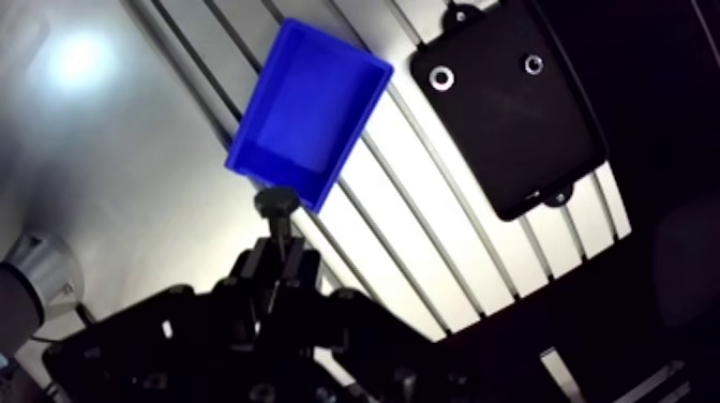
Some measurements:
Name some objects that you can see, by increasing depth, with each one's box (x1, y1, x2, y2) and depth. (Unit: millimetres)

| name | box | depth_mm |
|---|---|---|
| metal nut | [524, 55, 544, 76] | 368 |
| black tray | [410, 0, 605, 221] | 383 |
| metal nut | [429, 65, 454, 92] | 387 |
| blue plastic bin | [225, 19, 393, 212] | 408 |

